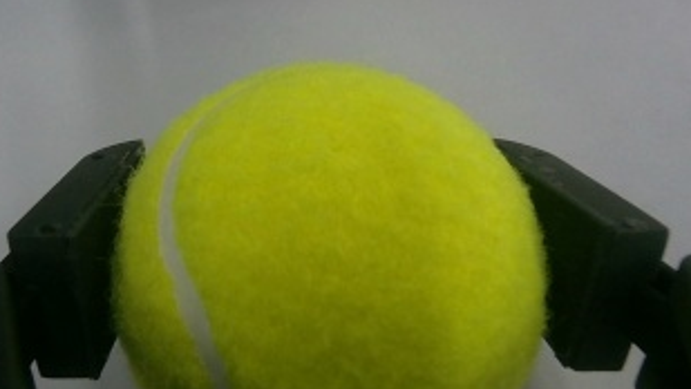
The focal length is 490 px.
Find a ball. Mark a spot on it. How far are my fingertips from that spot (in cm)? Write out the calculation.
Where the fingertips would meet: at (317, 211), depth ≈ 11.2 cm
Ball: at (329, 285), depth ≈ 6.3 cm
Forward = object depth - fingertip depth = 6.3 - 11.2 = -4.9 cm
Right of the fingertips ≈ -0.2 cm
Down from the fingertips ≈ 0.7 cm
Total distance = sqrt(forward^2 + right^2 + down^2) = sqrt((-4.9)^2 + (-0.2)^2 + 0.7^2) = 5.0 cm
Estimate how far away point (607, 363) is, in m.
0.077
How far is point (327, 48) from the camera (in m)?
0.142
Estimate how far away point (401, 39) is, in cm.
14.0
